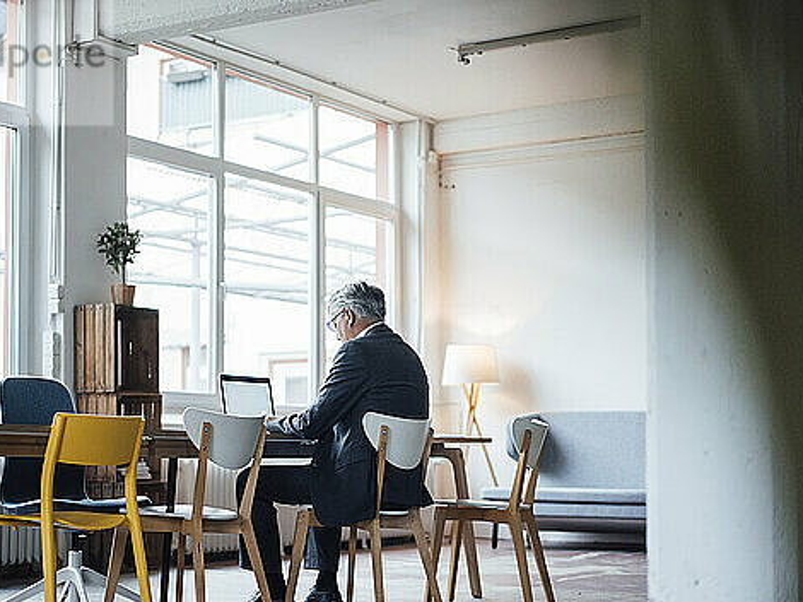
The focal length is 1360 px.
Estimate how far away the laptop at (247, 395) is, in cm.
613.7
